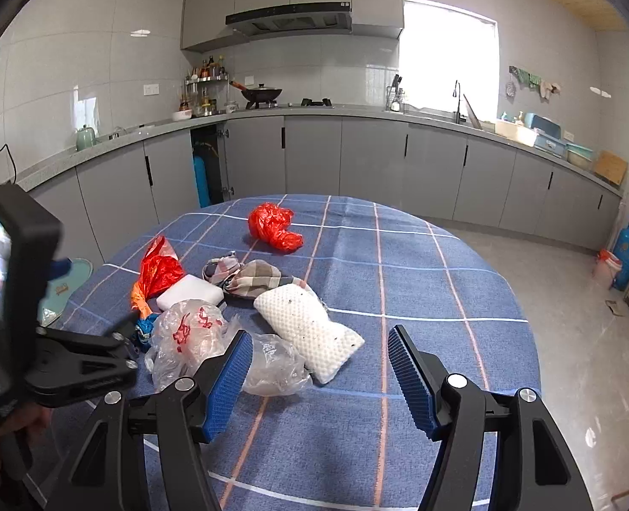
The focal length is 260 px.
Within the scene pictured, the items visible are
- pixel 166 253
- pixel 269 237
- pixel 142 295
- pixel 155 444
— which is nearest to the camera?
pixel 155 444

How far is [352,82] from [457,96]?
2.876 feet

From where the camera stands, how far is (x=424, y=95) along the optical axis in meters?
1.780

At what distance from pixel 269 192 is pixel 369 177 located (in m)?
0.728

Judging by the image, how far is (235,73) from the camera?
73.99 inches

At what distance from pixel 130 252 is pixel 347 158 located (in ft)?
5.093

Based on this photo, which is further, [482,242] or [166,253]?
[482,242]

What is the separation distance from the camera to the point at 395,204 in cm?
177.3

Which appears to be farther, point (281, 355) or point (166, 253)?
point (166, 253)

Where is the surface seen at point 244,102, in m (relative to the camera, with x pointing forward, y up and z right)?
(1.920, 1.316, -0.599)

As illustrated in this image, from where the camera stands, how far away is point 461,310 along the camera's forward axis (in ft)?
0.815

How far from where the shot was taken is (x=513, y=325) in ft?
0.713

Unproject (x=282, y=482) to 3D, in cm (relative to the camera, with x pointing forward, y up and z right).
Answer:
(11.4, -13.8, -2.0)

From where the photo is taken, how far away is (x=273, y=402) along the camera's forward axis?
6.72 inches

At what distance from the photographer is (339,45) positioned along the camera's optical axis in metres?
1.670

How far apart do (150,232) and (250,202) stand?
200 mm

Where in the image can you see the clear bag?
[194,335]

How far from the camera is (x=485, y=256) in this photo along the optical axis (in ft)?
4.916
